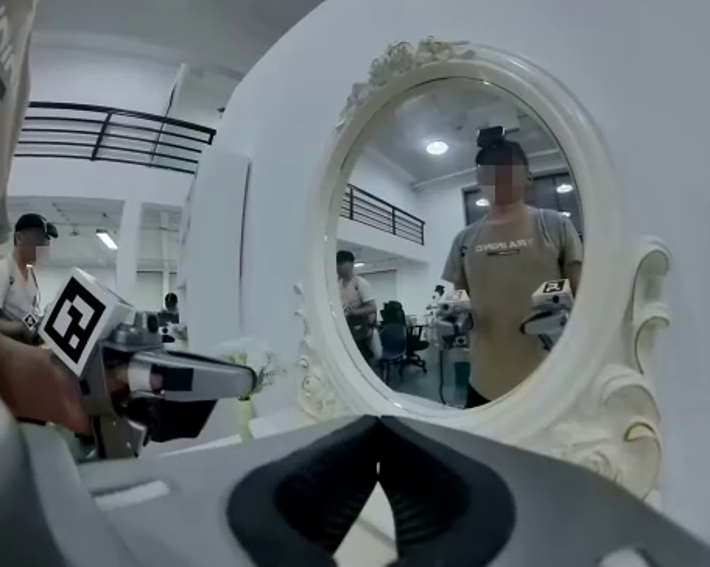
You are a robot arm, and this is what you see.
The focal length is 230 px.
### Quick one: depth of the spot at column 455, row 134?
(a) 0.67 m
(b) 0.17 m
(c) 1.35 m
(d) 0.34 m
d

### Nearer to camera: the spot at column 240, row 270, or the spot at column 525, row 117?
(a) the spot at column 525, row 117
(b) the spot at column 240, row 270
a

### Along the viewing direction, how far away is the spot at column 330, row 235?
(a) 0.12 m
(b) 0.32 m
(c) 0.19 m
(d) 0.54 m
d

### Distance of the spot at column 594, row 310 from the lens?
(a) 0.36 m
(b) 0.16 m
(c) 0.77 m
b

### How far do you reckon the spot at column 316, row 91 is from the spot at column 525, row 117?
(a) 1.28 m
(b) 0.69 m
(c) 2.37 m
b

